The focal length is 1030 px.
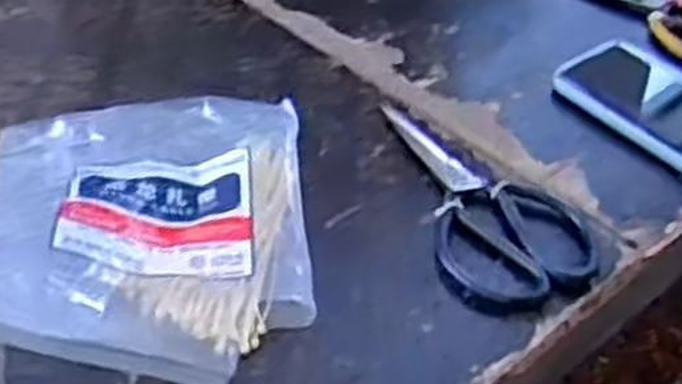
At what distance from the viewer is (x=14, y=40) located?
2.657 feet

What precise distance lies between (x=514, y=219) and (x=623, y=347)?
0.705 meters

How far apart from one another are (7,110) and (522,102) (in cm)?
37.4

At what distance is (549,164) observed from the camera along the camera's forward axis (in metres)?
0.695

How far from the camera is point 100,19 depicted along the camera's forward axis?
834 millimetres

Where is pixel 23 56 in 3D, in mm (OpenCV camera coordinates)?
(-246, -105, 794)

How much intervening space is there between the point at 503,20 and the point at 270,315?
1.187 feet

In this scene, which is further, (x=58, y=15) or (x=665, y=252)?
(x=58, y=15)

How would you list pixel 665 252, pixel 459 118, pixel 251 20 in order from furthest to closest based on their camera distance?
pixel 251 20 → pixel 459 118 → pixel 665 252

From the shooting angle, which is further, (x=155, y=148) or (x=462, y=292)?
(x=155, y=148)

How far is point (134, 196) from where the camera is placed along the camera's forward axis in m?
0.644

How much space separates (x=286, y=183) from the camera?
667 millimetres

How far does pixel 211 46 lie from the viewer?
0.802 meters

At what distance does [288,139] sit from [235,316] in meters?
0.155

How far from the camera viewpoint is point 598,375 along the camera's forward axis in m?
1.242

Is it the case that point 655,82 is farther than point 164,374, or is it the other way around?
point 655,82

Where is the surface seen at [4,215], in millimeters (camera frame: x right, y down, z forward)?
(-196, 14, 597)

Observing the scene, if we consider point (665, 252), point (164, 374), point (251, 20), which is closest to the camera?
point (164, 374)

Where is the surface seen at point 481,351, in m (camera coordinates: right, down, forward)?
(0.079, 0.090, 0.582)

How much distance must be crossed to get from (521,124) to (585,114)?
0.051m

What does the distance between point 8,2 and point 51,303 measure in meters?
0.387

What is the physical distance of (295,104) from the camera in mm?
738

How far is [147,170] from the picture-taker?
66.3 centimetres
